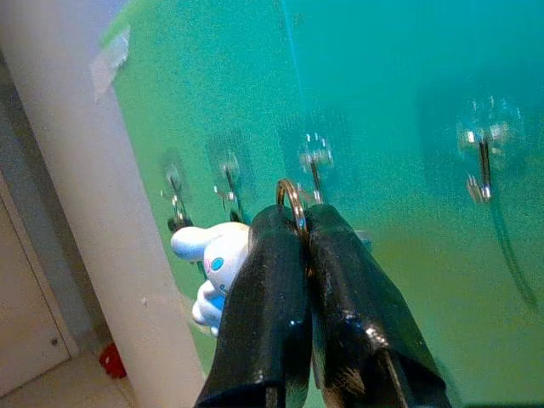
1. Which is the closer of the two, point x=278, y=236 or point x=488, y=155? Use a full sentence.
The nearer to the camera, of point x=278, y=236 and point x=488, y=155, is point x=278, y=236.
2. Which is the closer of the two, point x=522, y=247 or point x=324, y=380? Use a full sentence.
The nearer to the camera, of point x=522, y=247 and point x=324, y=380, is point x=324, y=380.
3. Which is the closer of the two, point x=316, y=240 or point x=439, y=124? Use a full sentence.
The nearer to the camera, of point x=316, y=240 and point x=439, y=124, is point x=316, y=240.
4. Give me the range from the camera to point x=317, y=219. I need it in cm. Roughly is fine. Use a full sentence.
From where the picture was taken, point x=317, y=219 is about 9 cm away.
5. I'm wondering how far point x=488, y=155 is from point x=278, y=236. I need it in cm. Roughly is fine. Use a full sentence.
Between point x=278, y=236 and point x=488, y=155, the distance is 8 cm.
